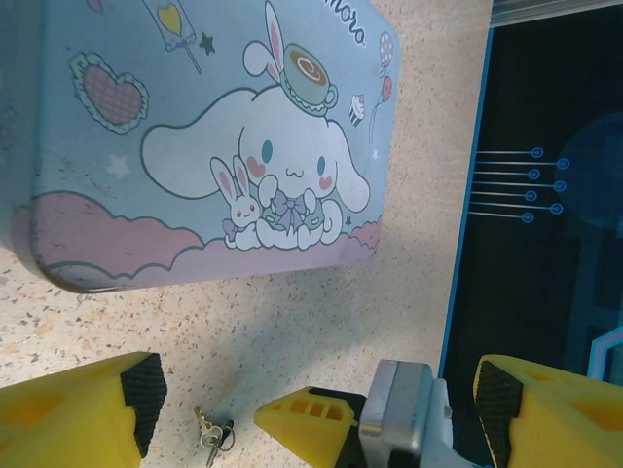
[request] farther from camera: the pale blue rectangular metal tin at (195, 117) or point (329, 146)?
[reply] point (329, 146)
